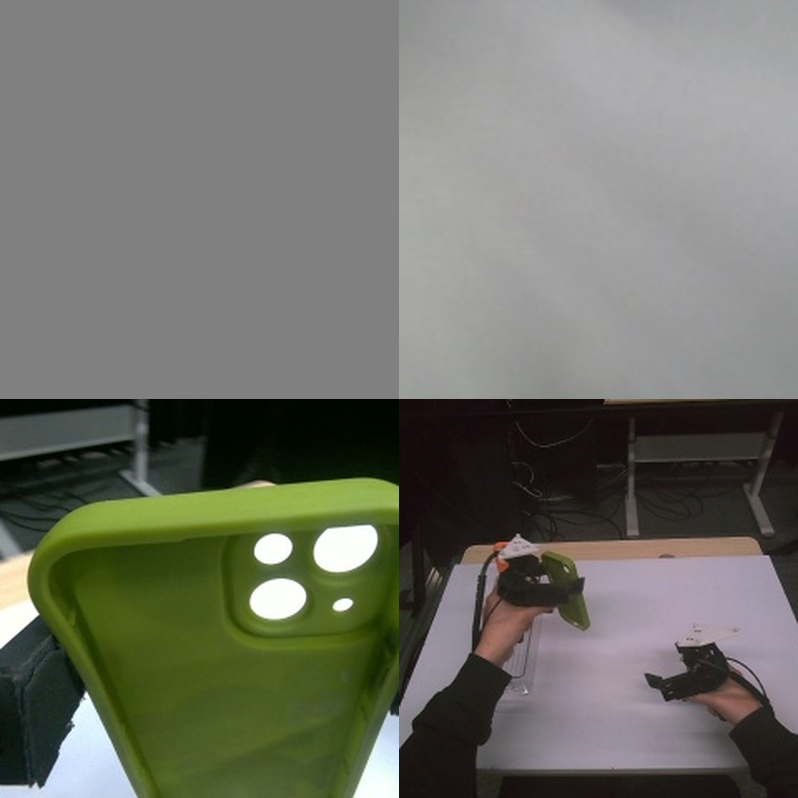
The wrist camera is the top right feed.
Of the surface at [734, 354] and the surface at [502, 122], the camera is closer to the surface at [734, 354].
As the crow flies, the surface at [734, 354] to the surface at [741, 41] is 11 centimeters.
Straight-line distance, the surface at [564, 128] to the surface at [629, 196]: 3 centimeters.
